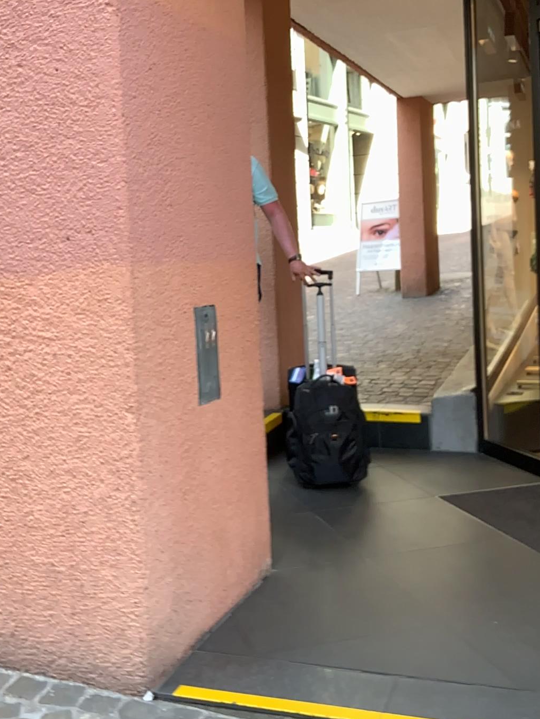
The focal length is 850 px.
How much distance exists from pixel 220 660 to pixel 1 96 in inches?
66.5

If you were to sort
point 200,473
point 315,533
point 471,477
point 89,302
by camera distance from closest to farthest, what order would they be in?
point 89,302
point 200,473
point 315,533
point 471,477

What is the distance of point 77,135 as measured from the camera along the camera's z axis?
2218mm

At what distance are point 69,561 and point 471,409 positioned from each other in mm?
2914

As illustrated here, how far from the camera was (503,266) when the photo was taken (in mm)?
4476

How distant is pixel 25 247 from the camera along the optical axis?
7.59 feet

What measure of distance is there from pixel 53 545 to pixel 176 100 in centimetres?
133

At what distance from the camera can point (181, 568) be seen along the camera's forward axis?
2.52 metres

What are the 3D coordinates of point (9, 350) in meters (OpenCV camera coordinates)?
(-0.73, -0.03, 2.37)

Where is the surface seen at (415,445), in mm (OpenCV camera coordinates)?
(838, 495, 5003)

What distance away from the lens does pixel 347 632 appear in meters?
2.62

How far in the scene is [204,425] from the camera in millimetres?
2682

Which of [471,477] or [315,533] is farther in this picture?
[471,477]

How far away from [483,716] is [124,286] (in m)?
1.39

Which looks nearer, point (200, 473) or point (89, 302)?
point (89, 302)

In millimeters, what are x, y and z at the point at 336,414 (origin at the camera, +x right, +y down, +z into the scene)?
(317, 261, 4158)

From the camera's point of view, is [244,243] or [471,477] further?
[471,477]

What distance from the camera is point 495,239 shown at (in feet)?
14.6

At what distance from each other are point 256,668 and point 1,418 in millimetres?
992

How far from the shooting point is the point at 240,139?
9.48 ft

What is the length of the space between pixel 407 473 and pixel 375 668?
2.15 metres

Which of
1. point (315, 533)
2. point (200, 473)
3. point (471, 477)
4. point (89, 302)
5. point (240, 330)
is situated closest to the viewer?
point (89, 302)

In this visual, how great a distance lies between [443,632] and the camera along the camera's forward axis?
2599mm
